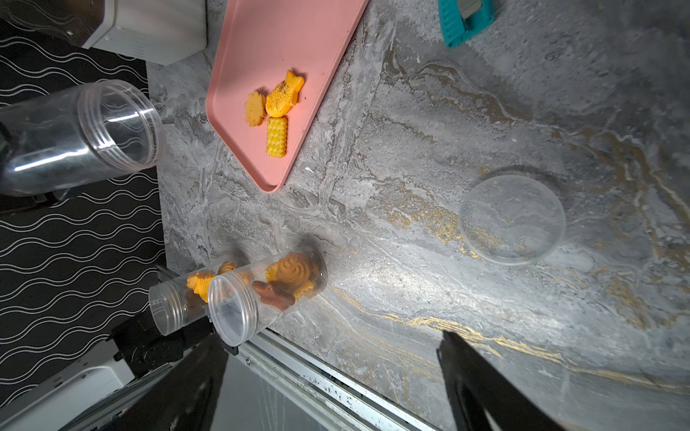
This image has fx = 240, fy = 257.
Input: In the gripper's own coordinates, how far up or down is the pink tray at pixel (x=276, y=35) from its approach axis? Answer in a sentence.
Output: The gripper's vertical error to the pink tray at pixel (x=276, y=35), expressed in its own frame, is 138 mm up.
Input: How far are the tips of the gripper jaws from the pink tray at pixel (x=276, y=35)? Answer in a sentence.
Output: The distance from the fingertips to the pink tray at pixel (x=276, y=35) is 344 mm.
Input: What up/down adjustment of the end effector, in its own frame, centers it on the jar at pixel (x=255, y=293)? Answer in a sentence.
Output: The TCP, moving up or down in the gripper frame to center on the jar at pixel (x=255, y=293), needs to go 81 mm down.
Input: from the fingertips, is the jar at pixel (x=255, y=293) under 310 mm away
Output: yes
